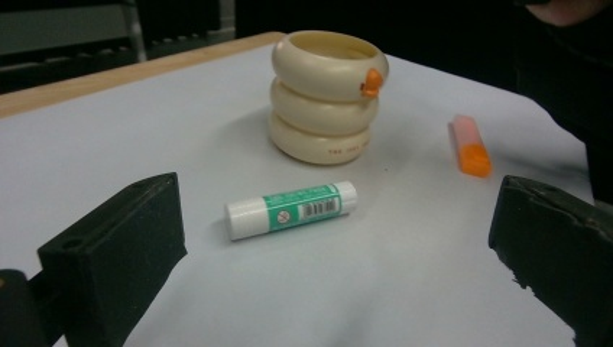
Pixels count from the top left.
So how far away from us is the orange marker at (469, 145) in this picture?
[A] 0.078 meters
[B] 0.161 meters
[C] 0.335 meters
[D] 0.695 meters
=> C
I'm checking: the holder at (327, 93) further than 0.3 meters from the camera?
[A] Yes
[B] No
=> B
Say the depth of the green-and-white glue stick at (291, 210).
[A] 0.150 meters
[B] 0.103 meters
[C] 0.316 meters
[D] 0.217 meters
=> D
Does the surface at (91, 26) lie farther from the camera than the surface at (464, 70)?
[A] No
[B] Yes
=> B
